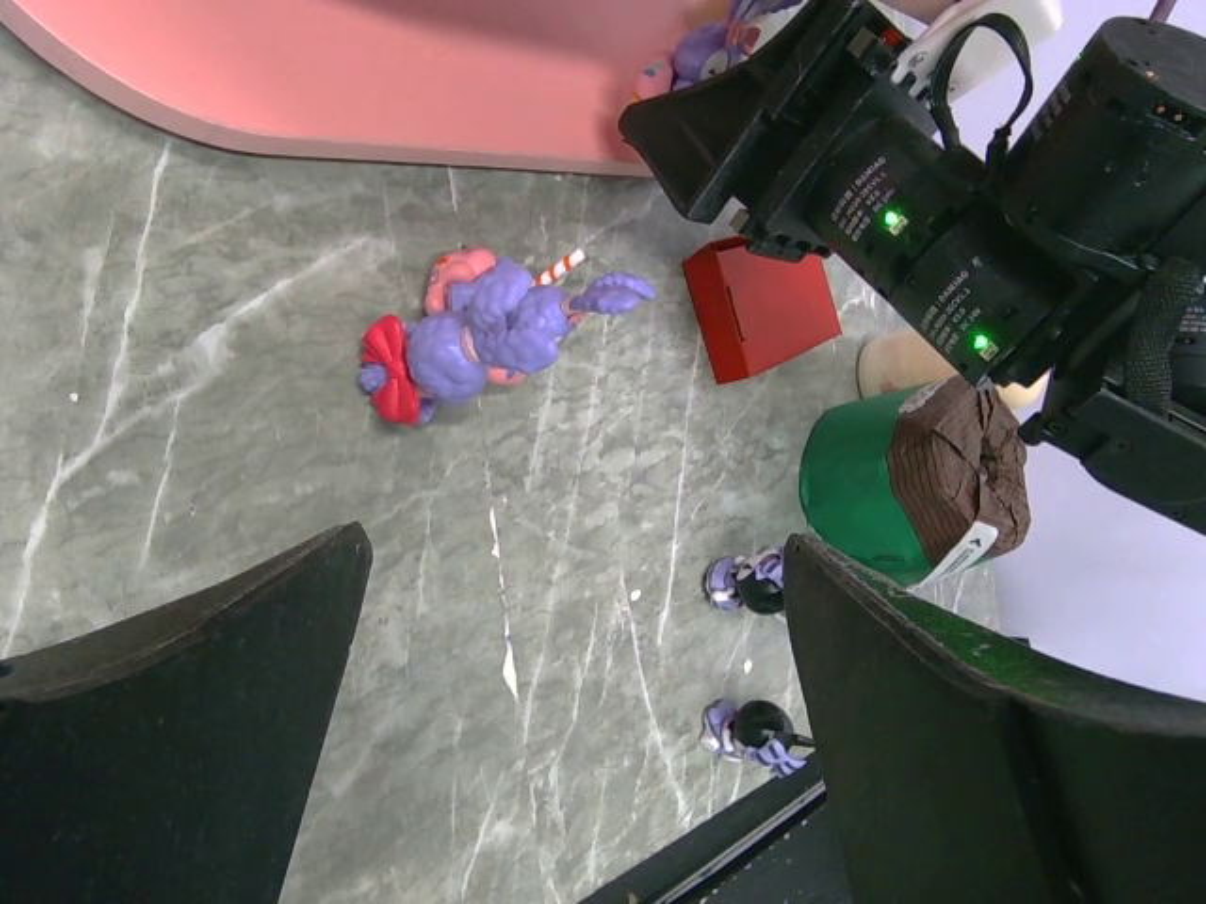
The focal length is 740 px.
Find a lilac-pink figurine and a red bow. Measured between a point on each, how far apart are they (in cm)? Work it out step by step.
Lilac-pink figurine: pixel (492, 328), depth ≈ 26.6 cm
Red bow: pixel (400, 403), depth ≈ 29.3 cm
Difference in the image plane ≈ 4.8 cm
Depth difference = 29.3 - 26.6 = 2.7 cm
Straight-line distance = sqrt(difference in the image plane^2 + depth difference^2) = sqrt(4.8^2 + 2.7^2) = 5.5 cm
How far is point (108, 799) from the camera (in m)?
0.07
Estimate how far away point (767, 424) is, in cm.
50.0
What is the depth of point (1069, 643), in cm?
75.0
